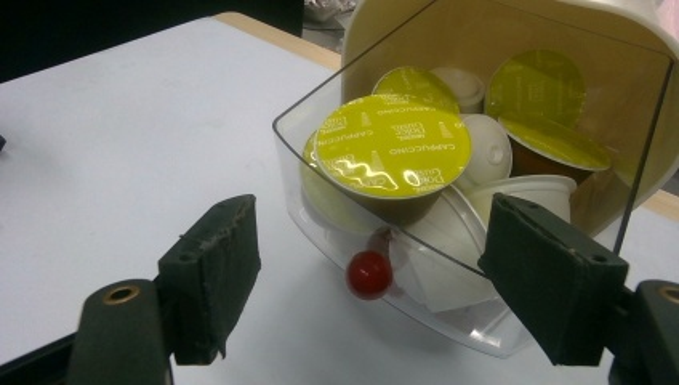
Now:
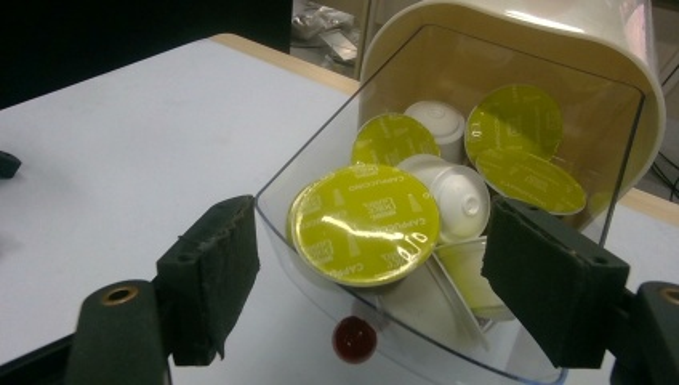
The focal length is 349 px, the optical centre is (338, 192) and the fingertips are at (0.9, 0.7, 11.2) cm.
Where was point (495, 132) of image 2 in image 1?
[516, 96]
